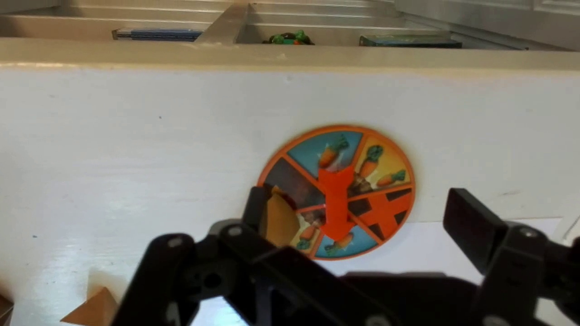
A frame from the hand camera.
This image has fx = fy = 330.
The wooden block located at (281, 219) is at a depth of 19.0 centimeters.
From the camera's viewpoint, the farther of the round carrot-picture disc located at (380, 208) and the spot at (430, 278) is the round carrot-picture disc located at (380, 208).
The camera's distance to the spot at (371, 85) comes out to 17.1 centimeters.
The actual distance between the round carrot-picture disc located at (380, 208) and the spot at (430, 278) is close to 11.4 centimeters.
The scene depth at the spot at (491, 214) is 13.0 centimeters.
